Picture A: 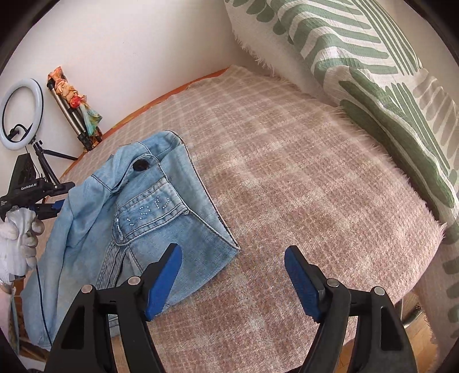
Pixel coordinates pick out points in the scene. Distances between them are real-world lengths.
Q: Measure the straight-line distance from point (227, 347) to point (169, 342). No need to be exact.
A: about 0.05 m
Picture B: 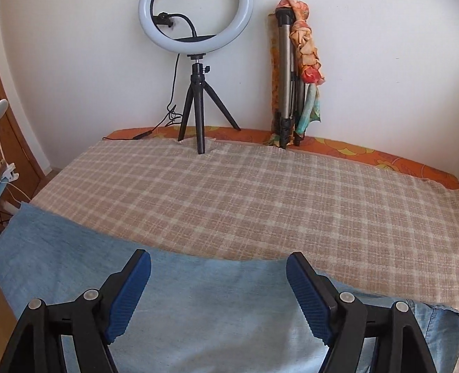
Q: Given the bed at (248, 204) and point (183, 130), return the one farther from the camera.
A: point (183, 130)
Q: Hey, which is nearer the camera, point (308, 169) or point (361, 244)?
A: point (361, 244)
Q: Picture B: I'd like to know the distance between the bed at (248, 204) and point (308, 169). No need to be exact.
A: about 0.15 m
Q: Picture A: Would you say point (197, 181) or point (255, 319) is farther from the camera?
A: point (197, 181)
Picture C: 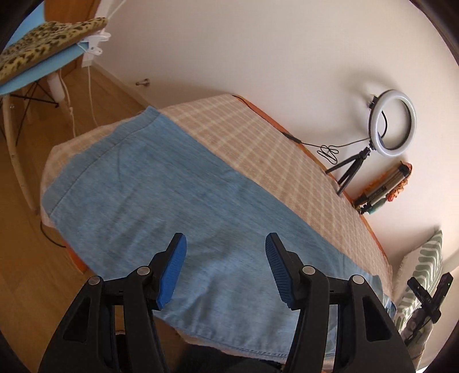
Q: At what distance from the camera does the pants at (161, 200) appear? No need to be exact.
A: about 0.18 m
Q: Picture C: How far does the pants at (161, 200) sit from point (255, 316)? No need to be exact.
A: about 0.16 m
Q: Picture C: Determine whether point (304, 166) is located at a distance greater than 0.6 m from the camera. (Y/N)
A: N
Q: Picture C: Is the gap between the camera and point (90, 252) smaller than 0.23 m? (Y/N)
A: Y
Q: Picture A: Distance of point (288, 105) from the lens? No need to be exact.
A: about 0.24 m
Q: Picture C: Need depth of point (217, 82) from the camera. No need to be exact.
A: about 0.61 m
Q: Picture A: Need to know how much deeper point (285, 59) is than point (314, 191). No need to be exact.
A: about 0.12 m
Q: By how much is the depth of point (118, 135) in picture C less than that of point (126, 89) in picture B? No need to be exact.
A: 0.41 m
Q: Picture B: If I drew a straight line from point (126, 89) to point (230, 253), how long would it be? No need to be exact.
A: about 0.64 m
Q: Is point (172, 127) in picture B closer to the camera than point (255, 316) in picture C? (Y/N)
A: N
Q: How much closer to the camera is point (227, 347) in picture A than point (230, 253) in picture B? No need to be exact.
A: 0.17 m
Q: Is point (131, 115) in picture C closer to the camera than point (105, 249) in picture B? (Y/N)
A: N
